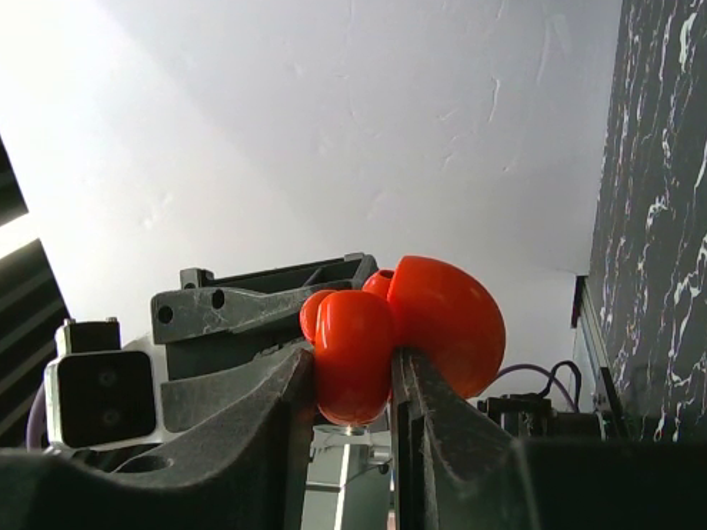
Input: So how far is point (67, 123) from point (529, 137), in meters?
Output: approx 0.706 meters
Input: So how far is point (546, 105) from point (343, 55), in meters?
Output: approx 0.279 meters
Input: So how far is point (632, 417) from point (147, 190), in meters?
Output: approx 0.783 meters
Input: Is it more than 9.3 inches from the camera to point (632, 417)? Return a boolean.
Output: true
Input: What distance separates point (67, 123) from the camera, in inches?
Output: It's roughly 36.0 inches from the lens.
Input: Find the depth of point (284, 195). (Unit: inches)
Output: The depth is 35.0 inches.
